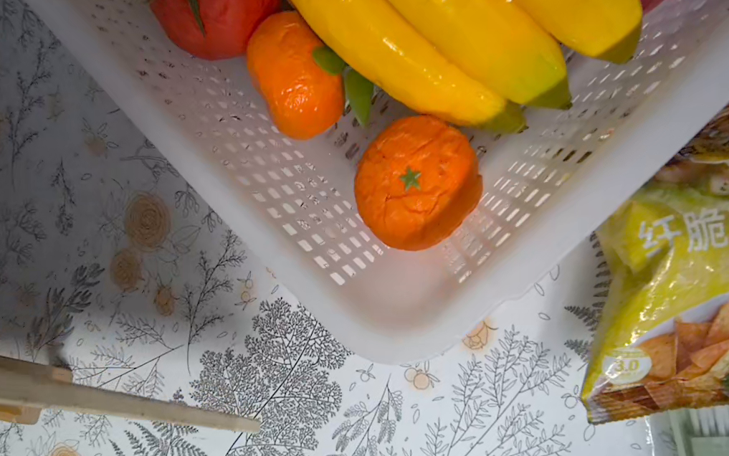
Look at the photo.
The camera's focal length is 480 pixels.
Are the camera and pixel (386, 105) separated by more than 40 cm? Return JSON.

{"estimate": false}

